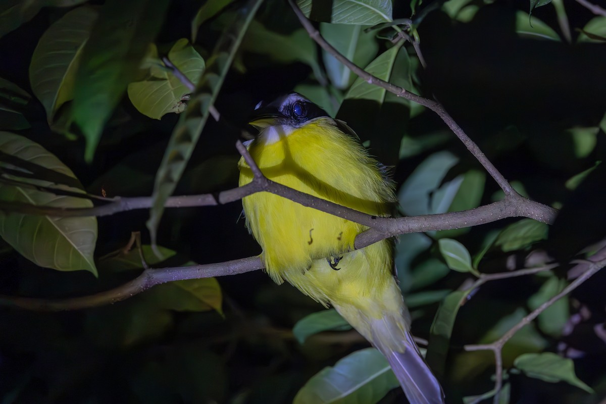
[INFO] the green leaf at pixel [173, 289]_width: 28 mm.
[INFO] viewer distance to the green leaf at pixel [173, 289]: 253 mm.
